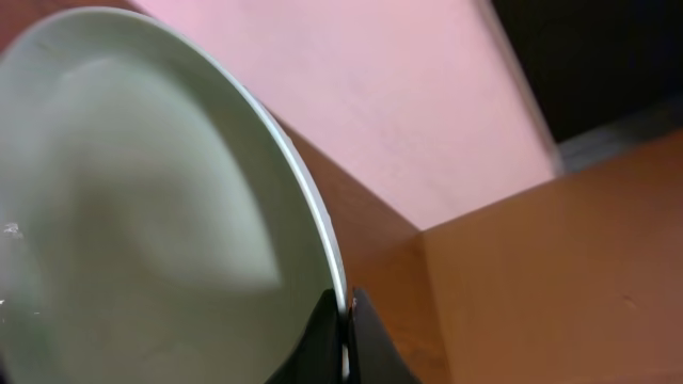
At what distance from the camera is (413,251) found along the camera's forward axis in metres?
0.852

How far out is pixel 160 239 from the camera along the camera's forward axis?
0.125 metres

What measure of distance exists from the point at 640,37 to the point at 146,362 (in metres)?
0.724

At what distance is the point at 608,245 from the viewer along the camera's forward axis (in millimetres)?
635

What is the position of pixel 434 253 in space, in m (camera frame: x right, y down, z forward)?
(0.245, 0.159, 0.877)

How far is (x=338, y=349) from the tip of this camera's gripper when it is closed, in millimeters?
28

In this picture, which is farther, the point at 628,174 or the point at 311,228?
the point at 628,174

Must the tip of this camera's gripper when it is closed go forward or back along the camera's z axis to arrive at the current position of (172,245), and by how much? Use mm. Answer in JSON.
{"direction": "forward", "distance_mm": 28}

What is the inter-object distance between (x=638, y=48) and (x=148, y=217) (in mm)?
714

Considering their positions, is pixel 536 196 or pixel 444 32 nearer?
pixel 444 32

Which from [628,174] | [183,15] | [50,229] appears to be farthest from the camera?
[628,174]

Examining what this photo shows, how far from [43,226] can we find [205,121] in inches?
3.68

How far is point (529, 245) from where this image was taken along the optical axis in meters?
0.732

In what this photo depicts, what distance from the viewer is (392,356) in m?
0.062

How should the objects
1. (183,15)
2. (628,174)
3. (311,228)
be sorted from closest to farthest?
(311,228) < (183,15) < (628,174)

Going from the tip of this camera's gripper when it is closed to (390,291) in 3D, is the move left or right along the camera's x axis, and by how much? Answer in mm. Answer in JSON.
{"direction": "right", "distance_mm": 101}

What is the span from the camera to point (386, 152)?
708 mm

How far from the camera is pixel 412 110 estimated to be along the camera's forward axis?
628 mm

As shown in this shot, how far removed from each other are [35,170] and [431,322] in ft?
2.483

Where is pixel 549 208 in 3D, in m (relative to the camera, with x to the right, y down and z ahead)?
(0.457, 0.039, 0.746)

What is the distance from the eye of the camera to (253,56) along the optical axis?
0.526 meters

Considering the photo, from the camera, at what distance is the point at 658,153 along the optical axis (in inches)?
26.14

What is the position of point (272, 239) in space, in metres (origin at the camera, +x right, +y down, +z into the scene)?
(-0.020, 0.015, 0.107)

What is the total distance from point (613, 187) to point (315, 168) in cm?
59.3

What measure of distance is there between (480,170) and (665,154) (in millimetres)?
330

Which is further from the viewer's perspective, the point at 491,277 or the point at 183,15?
the point at 491,277

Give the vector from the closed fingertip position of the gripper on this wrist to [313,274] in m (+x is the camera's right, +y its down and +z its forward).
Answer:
(-0.007, -0.010, 0.006)
